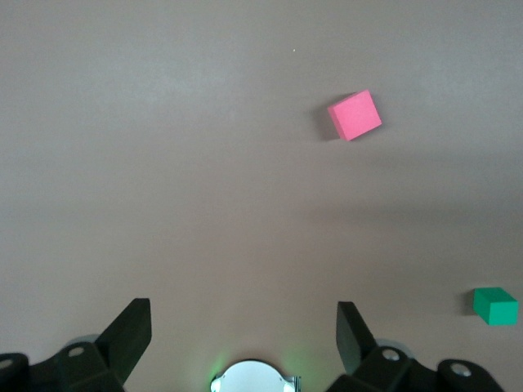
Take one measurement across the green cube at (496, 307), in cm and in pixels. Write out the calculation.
Real size ≈ 7.1 cm
Edge pixels: (496, 287), (496, 325)
Size in pixels = 325 - 287 = 38 px
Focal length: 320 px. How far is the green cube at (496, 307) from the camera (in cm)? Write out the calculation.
Distance from the camera = focal length · real size / size in pixels = 320 · 7.1 / 38 = 59.8 cm
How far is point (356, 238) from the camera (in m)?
0.613
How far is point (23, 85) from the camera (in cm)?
57.0
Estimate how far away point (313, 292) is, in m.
0.649
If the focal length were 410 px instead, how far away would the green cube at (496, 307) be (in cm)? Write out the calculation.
Distance from the camera = focal length · real size / size in pixels = 410 · 7.1 / 38 = 76.6 cm
